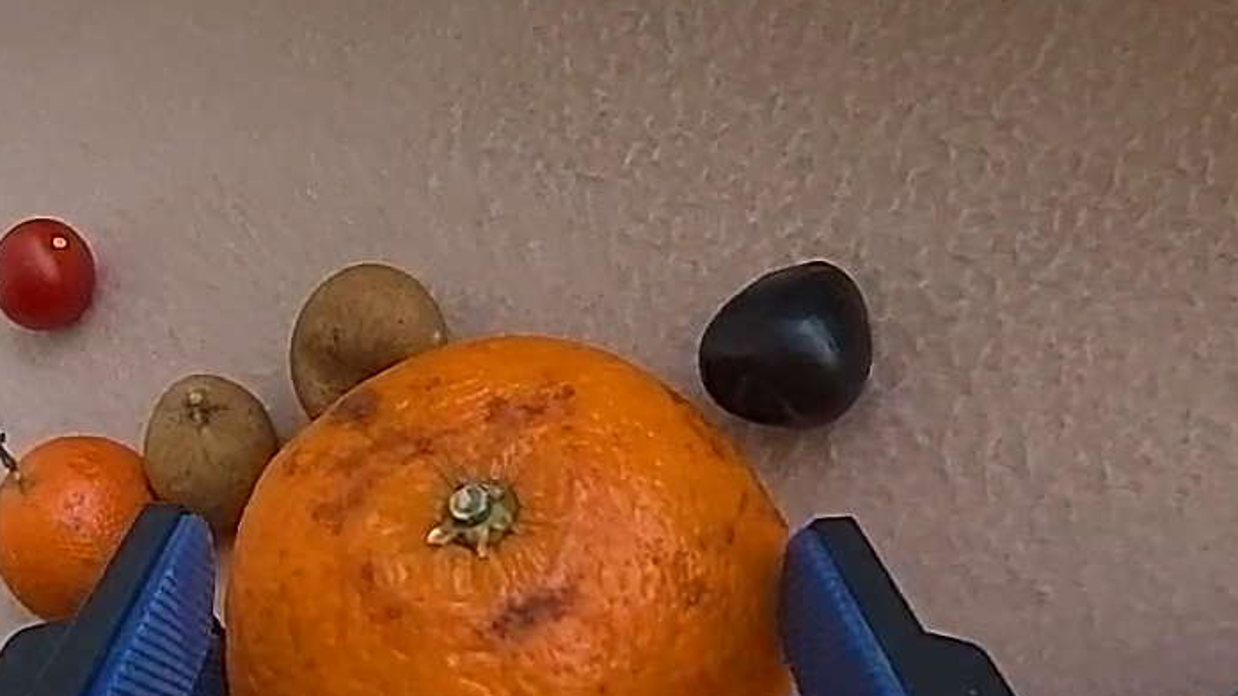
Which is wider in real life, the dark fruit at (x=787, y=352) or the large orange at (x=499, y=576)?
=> large orange
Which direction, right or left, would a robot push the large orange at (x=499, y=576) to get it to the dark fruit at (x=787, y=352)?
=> right
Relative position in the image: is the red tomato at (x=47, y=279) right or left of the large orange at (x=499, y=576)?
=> left
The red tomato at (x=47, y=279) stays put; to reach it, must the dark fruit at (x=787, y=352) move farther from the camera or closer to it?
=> farther
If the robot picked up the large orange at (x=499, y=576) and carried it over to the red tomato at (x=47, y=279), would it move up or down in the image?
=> up
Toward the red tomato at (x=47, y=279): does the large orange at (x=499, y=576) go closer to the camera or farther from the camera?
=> farther
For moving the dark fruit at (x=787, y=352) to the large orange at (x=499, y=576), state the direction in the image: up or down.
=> down
